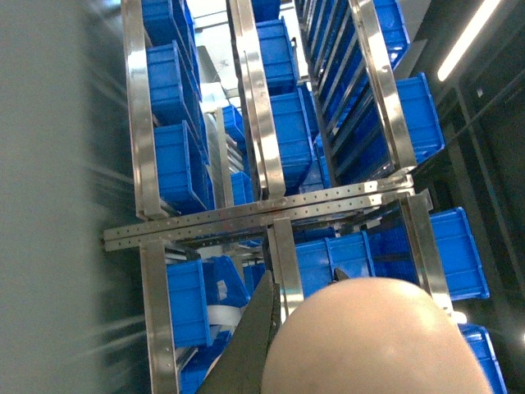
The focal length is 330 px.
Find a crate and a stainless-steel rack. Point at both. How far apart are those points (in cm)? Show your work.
Crate: pixel (186, 290), depth ≈ 136.1 cm
Stainless-steel rack: pixel (299, 213), depth ≈ 148.3 cm
Difference across the image ≈ 57.4 cm
Depth difference = 148.3 - 136.1 = 12.2 cm
Straight-line distance = sqrt(difference across the image^2 + depth difference^2) = sqrt(57.4^2 + 12.2^2) = 58.7 cm
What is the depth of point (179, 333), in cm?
132.7
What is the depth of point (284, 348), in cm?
7.3
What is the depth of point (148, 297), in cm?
133.0
